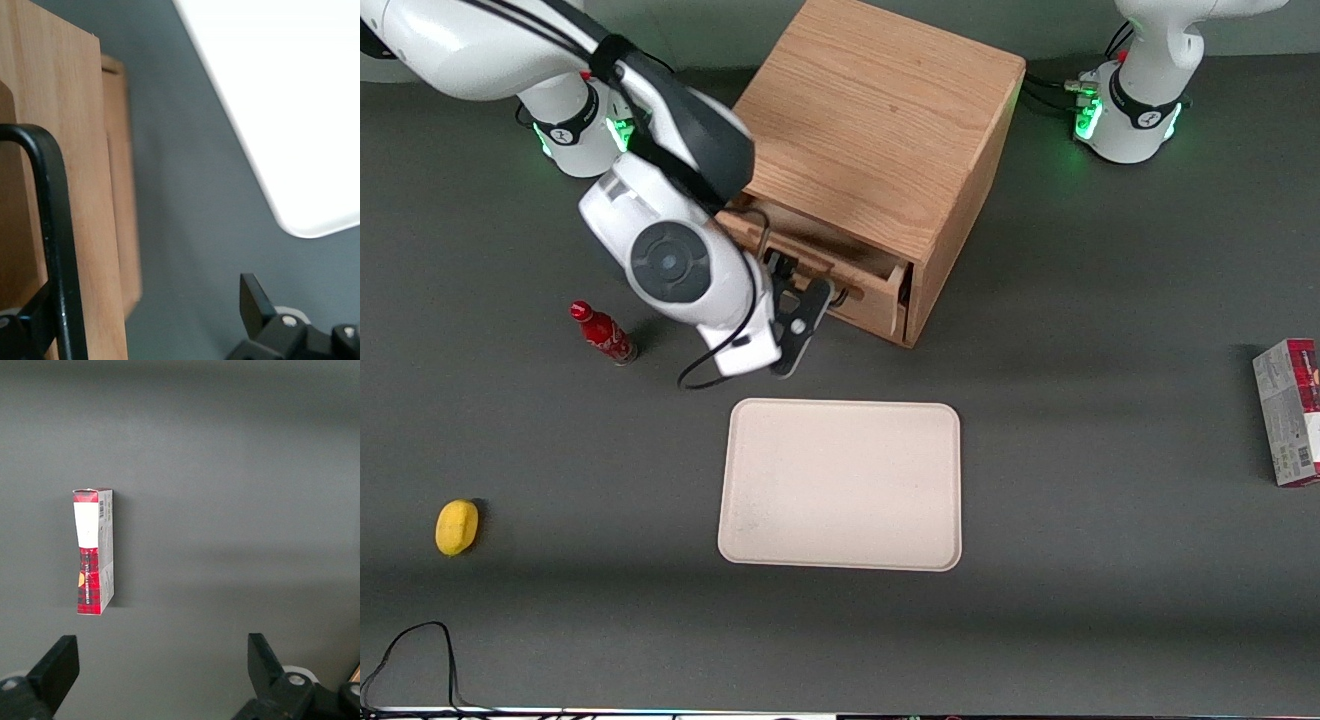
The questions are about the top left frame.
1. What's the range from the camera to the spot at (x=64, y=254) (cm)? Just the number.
11.6
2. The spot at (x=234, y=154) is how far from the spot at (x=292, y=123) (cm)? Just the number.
7.7
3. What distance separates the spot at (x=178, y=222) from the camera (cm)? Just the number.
40.8
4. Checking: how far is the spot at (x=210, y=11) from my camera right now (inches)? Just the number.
13.5
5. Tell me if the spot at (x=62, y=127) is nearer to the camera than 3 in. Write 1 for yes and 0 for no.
0
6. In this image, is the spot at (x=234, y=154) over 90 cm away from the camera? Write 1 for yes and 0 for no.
0
